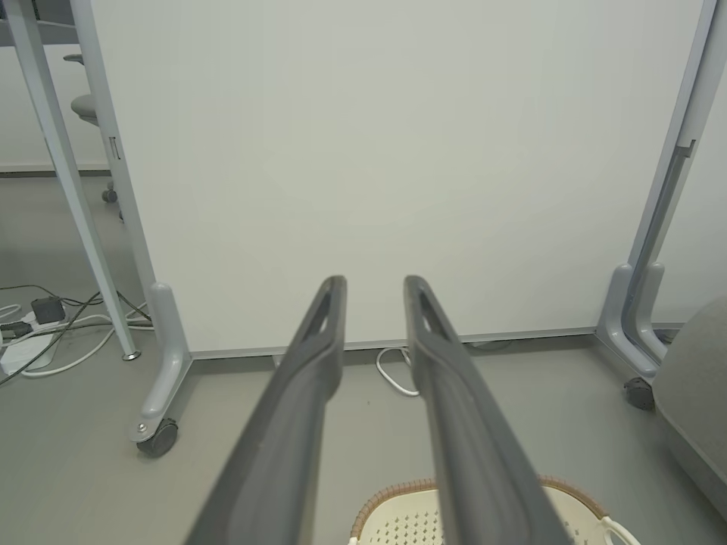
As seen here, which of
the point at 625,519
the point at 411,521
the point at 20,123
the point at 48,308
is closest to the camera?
the point at 411,521

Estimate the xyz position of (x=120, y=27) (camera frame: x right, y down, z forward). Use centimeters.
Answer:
(-35.7, -36.1, 53.3)

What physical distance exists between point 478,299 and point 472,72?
1.450 ft

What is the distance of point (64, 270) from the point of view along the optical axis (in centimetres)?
133.8

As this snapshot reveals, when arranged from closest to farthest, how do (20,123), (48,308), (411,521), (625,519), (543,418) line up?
(411,521) < (625,519) < (543,418) < (48,308) < (20,123)

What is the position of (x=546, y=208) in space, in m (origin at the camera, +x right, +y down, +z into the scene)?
(0.358, -0.125, 0.697)

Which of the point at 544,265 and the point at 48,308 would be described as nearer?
the point at 544,265

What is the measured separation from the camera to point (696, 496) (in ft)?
1.822

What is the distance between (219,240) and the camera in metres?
0.693

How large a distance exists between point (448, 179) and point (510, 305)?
0.325 m

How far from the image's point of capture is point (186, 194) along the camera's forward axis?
0.651 meters

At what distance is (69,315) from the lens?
3.472ft

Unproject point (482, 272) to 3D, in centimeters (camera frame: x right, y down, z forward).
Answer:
(24.6, -0.1, 75.4)

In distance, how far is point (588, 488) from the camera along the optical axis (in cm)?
58.6

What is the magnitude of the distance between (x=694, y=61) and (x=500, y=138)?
1.216ft

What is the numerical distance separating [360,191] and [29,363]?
0.882 meters

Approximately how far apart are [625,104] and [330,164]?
537mm

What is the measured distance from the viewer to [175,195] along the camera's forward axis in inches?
25.63

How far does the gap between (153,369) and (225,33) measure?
72.6cm

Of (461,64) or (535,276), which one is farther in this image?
(535,276)

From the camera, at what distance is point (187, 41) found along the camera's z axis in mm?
546

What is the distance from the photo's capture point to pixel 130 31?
53.6 centimetres

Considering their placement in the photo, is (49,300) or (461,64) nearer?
(461,64)
